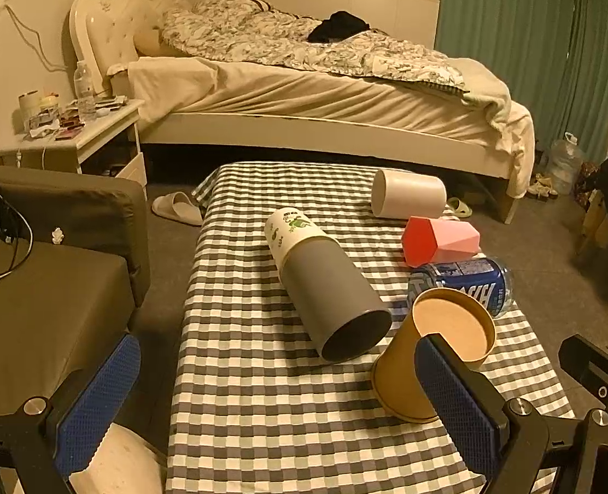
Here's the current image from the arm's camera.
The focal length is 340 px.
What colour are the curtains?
Green
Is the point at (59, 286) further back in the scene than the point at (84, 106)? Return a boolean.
false
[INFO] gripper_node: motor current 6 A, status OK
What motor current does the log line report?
6 A
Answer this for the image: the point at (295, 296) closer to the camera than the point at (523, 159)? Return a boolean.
true
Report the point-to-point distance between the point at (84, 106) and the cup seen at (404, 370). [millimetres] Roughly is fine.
1130 millimeters
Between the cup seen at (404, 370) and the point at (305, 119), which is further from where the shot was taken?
the point at (305, 119)
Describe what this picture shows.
A gripper reaches over a checked tablecloth with several cups lying or standing on it, in a bedroom with an unmade bed behind.
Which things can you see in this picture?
There are several cups and a can on a cloth-covered table, with a bed, a nightstand, a sofa, slippers and curtains around it.
